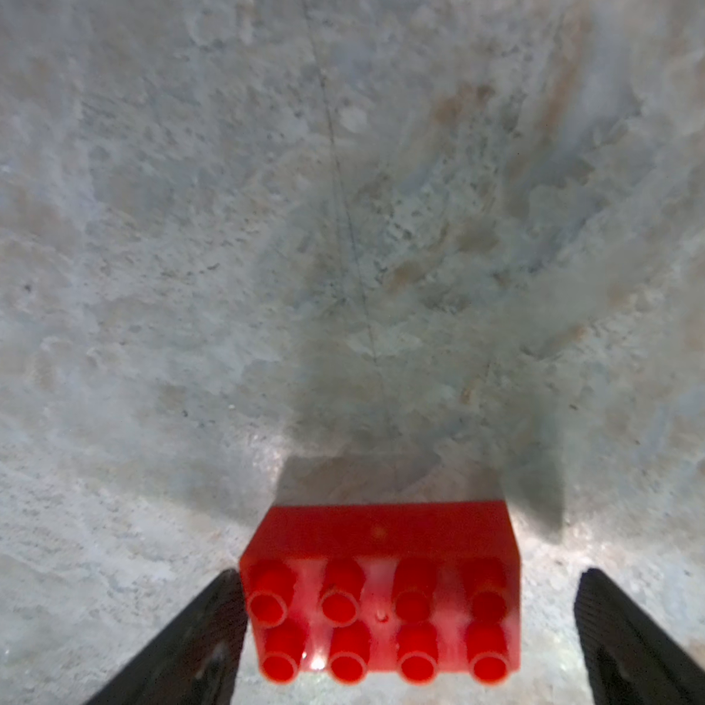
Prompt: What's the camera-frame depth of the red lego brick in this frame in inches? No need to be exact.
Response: 3 inches

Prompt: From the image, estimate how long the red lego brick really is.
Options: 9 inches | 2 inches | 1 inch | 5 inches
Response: 2 inches

